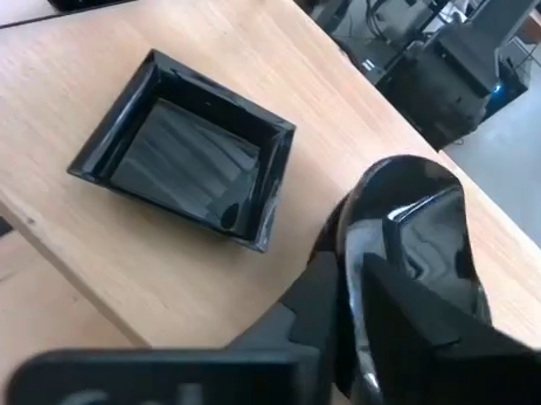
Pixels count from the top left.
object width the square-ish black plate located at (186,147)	61 millimetres.
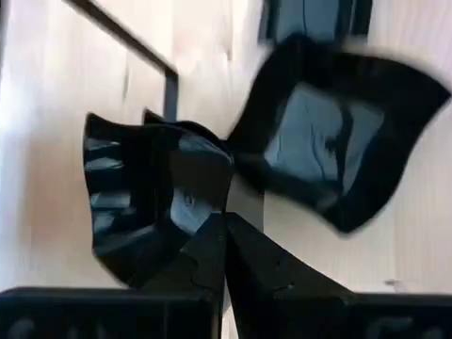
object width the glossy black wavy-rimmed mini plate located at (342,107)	89 millimetres.
